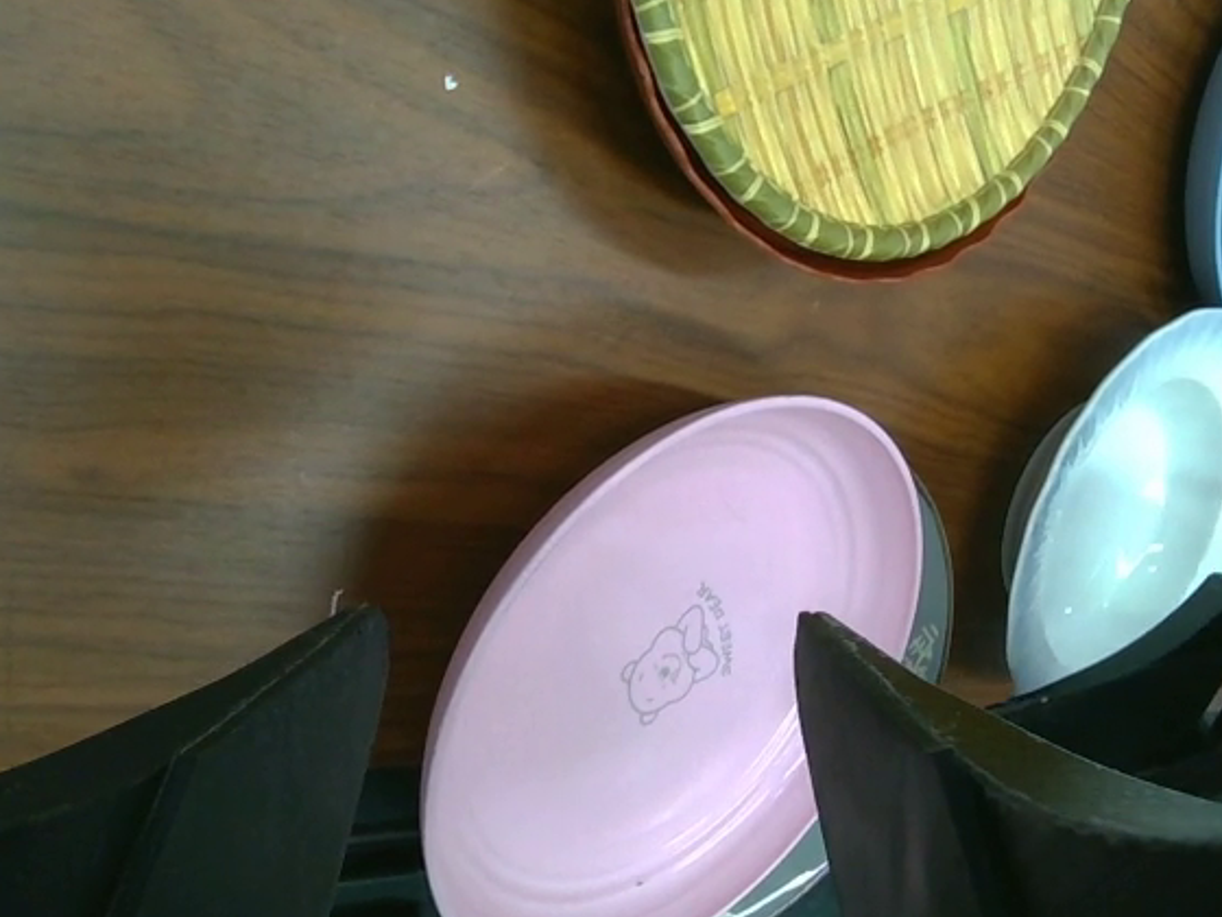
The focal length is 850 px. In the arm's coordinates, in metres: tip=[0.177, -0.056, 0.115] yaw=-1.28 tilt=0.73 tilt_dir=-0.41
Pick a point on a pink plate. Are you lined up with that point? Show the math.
Pink plate: at (618, 784)
Going straight down, the gripper lands at: (409, 467)
Error right in the image ≈ 0.055 m
Error up in the image ≈ -0.112 m
Image right, in the arm's axes = (cos(yaw), sin(yaw)) = (cos(-1.28), sin(-1.28)) = (0.287, -0.958)
Image up, in the arm's axes = (-sin(yaw), cos(yaw)) = (0.958, 0.287)
Move = error right * image right + error up * image up = 0.055 * (0.287, -0.958) + (-0.112) * (0.958, 0.287) = (-0.092, -0.085) m
Goal = tip + move = (0.177, -0.056) + (-0.092, -0.085) = (0.085, -0.141) m
Distance to move = sqrt((-0.092)^2 + (-0.085)^2) = 0.125 m
Lined up (within 0.02 m)? 0.125 >= 0.02, so no
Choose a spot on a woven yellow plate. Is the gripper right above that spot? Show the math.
Woven yellow plate: at (876, 97)
Going straight down, the gripper lands at: (409, 467)
Error right in the image ≈ 0.125 m
Error up in the image ≈ 0.099 m
Image right, in the arm's axes = (cos(yaw), sin(yaw)) = (cos(-1.28), sin(-1.28)) = (0.287, -0.958)
Image up, in the arm's axes = (-sin(yaw), cos(yaw)) = (0.958, 0.287)
Move = error right * image right + error up * image up = 0.125 * (0.287, -0.958) + 0.099 * (0.958, 0.287) = (0.131, -0.091) m
Goal = tip + move = (0.177, -0.056) + (0.131, -0.091) = (0.308, -0.147) m
Distance to move = sqrt(0.131^2 + (-0.091)^2) = 0.160 m
Lined up (within 0.02 m)? 0.160 >= 0.02, so no
